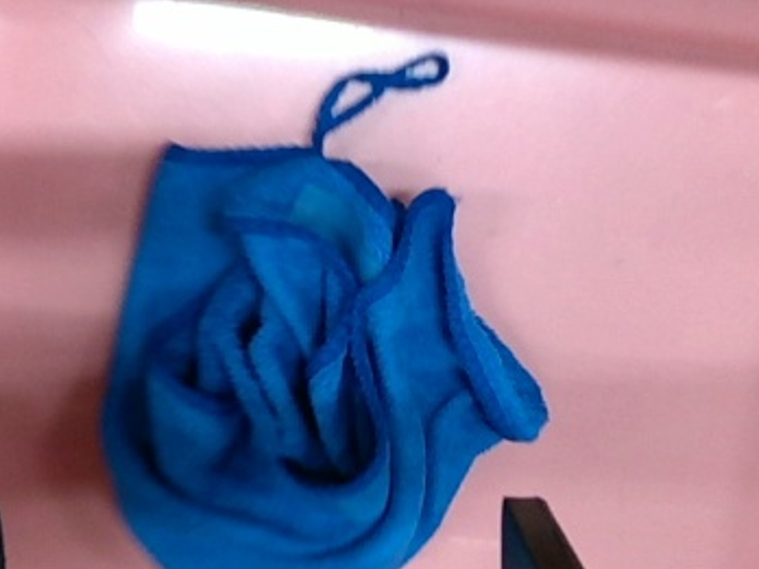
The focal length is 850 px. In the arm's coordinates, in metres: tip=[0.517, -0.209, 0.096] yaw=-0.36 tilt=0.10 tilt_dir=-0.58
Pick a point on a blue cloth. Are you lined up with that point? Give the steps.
Blue cloth: at (310, 384)
Spot straight below the gripper: (241, 388)
Error right in the picture: about 0.020 m
Error up in the picture: about 0.002 m
Picture right, in the arm's axes = (cos(yaw), sin(yaw)) = (cos(-0.36), sin(-0.36)) = (0.936, -0.352)
Picture up, in the arm's axes = (-sin(yaw), cos(yaw)) = (0.352, 0.936)
Move = error right * picture right + error up * picture up = 0.020 * (0.936, -0.352) + 0.002 * (0.352, 0.936) = (0.019, -0.005) m
New position = tip + move = (0.517, -0.209) + (0.019, -0.005) = (0.536, -0.214) m
Length of the move = sqrt(0.019^2 + (-0.005)^2) = 0.01965 m
Lined up (within 0.02 m)? 0.01965 < 0.02, so yes
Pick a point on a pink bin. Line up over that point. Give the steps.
Pink bin: at (718, 160)
Spot straight below the gripper: (241, 388)
Error right in the picture: about 0.157 m
Error up in the picture: about 0.058 m
Picture right, in the arm's axes = (cos(yaw), sin(yaw)) = (cos(-0.36), sin(-0.36)) = (0.936, -0.352)
Picture up, in the arm's axes = (-sin(yaw), cos(yaw)) = (0.352, 0.936)
Move = error right * picture right + error up * picture up = 0.157 * (0.936, -0.352) + 0.058 * (0.352, 0.936) = (0.167, -0.001) m
New position = tip + move = (0.517, -0.209) + (0.167, -0.001) = (0.684, -0.210) m
Length of the move = sqrt(0.167^2 + (-0.001)^2) = 0.167 m
Lined up to begin with (within 0.02 m)? 0.167 >= 0.02, so no
